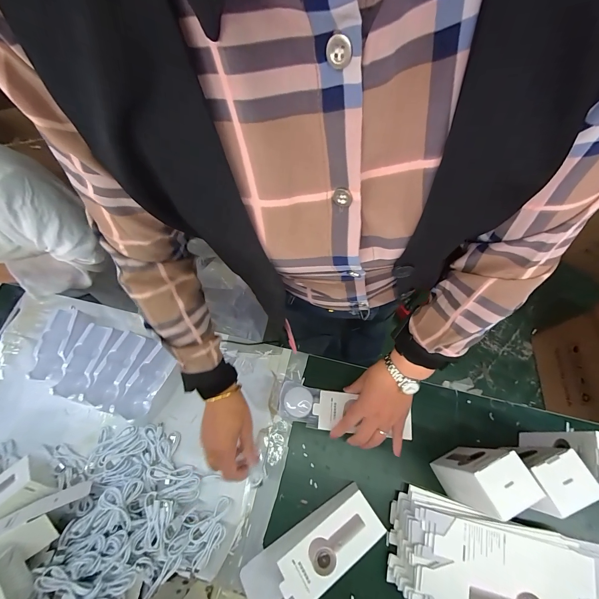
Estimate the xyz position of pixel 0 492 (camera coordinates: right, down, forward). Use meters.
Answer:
(-0.501, 0.324, 0.482)

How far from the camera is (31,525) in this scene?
0.43 meters

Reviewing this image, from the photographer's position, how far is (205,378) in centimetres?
45.4

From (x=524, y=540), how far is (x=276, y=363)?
0.48 meters

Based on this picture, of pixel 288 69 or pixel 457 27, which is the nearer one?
pixel 457 27

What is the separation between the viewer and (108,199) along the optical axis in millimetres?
250

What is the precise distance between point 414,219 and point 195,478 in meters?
0.57

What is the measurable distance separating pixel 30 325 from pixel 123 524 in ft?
1.81

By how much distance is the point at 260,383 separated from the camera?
605mm

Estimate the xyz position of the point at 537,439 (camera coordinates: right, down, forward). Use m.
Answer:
(0.423, 0.249, 0.510)

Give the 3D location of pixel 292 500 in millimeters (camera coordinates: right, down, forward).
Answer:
(-12, 360, 515)

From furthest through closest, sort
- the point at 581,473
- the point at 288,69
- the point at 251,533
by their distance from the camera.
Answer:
1. the point at 251,533
2. the point at 581,473
3. the point at 288,69

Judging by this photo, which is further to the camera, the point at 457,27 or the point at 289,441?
the point at 289,441

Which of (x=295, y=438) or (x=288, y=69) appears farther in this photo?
(x=295, y=438)

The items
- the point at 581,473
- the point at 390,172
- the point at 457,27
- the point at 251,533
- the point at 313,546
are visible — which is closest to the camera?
the point at 457,27

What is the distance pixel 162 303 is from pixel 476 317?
385 mm

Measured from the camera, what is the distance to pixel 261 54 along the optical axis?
0.14 meters

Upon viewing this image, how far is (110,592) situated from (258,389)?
1.157ft

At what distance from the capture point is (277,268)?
0.754 feet

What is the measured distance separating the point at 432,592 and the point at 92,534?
20.88 inches

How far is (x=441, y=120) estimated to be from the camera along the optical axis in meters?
0.15

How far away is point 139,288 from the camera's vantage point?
35.3cm

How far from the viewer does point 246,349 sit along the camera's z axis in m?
0.63
